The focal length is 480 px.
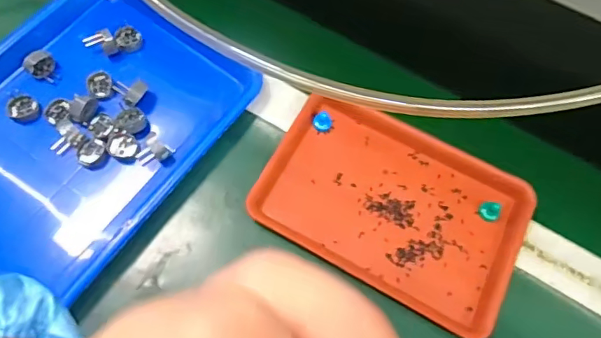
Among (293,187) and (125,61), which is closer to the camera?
(293,187)

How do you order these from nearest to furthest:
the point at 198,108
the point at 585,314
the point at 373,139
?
the point at 585,314 → the point at 373,139 → the point at 198,108

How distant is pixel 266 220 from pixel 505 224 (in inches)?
9.02

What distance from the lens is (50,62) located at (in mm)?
507

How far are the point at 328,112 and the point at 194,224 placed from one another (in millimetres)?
176

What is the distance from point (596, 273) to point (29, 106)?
0.575 meters

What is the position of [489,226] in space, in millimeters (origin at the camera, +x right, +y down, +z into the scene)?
(180, 53, 474)

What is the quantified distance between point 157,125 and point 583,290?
464mm

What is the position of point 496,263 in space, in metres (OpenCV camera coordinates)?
(0.178, 0.084, 0.454)

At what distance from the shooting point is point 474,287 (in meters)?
0.452

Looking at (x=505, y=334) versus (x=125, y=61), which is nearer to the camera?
(x=505, y=334)

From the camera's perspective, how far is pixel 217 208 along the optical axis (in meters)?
0.474

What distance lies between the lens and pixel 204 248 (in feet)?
1.499

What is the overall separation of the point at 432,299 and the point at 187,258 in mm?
224

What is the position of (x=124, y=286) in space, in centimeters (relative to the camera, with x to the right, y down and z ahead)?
(-16.1, 10.6, 45.1)

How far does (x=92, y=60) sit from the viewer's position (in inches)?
20.26

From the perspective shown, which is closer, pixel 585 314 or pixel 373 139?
pixel 585 314

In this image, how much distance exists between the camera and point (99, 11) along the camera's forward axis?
53.4 centimetres

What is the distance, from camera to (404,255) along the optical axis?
18.05 inches

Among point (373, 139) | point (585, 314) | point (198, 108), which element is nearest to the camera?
point (585, 314)

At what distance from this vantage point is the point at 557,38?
0.514 metres

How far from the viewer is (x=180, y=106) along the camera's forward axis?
565 millimetres

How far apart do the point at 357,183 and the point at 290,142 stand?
0.253 ft
